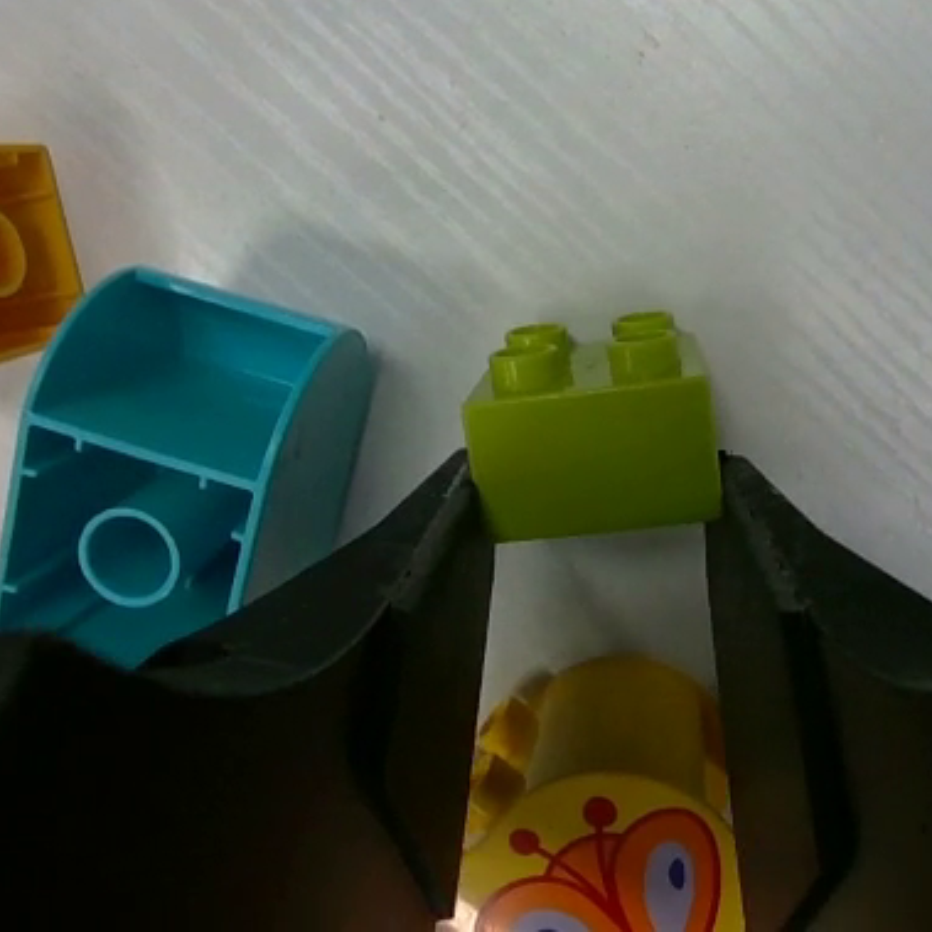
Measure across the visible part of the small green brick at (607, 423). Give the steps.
Physical span ≈ 3.1 cm
Endpoints: (468, 440), (712, 412)
Span in the image = √((712 - 468)² + (440 - 412)²) = 246 px
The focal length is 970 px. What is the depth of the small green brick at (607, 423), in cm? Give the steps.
Distance from the camera = focal length × physical span / span in the image = 970 × 3.1 / 246 = 12.2 cm
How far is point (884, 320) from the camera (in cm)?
14.8
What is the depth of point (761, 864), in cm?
9.3
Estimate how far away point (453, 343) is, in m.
0.153
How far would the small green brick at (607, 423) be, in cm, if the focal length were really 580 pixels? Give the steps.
Distance from the camera = focal length × physical span / span in the image = 580 × 3.1 / 246 = 7.3 cm
